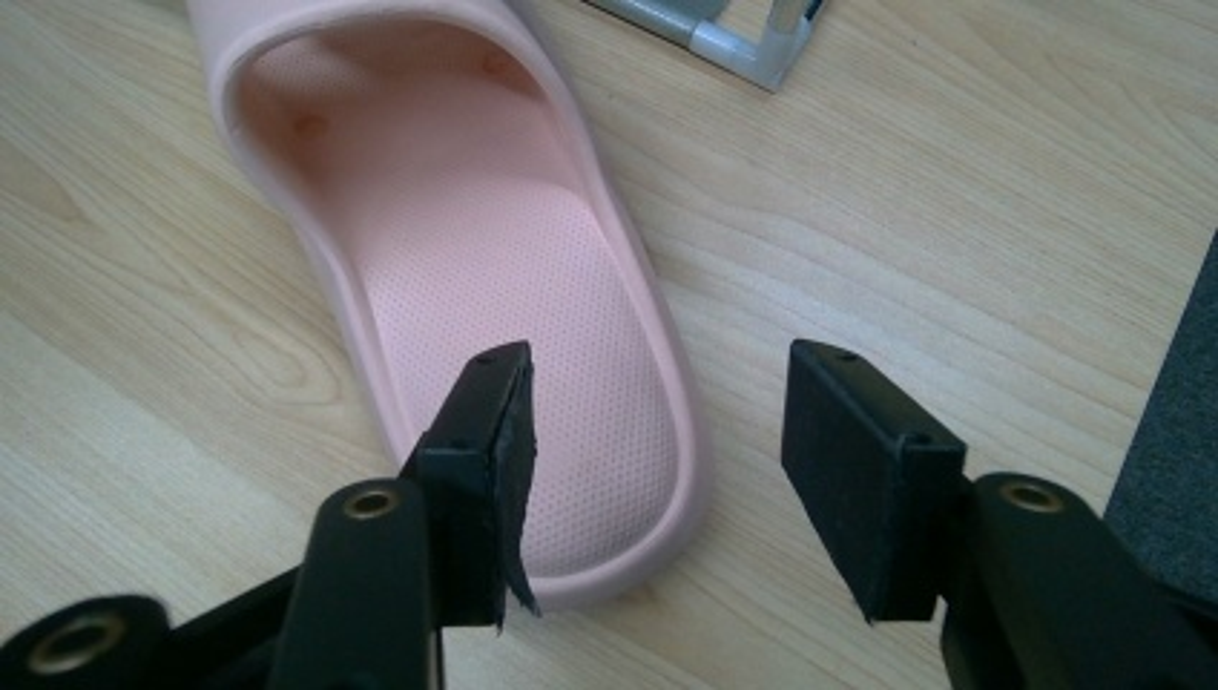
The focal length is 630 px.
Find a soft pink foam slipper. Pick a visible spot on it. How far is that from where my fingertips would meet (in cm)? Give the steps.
Where the fingertips would meet: pixel (657, 381), depth ≈ 11.2 cm
Soft pink foam slipper: pixel (403, 130), depth ≈ 20.5 cm
Forward = object depth − fingertip depth = 20.5 − 11.2 = 9.3 cm
Right of the fingertips ≈ -7.6 cm
Down from the fingertips ≈ -7.7 cm
Total distance = √(forward² + right² + down²) = √(9.3² + (-7.6)² + (-7.7)²) = 14.3 cm
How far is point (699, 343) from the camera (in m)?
0.201
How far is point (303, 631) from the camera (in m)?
0.051
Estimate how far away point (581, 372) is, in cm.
16.5
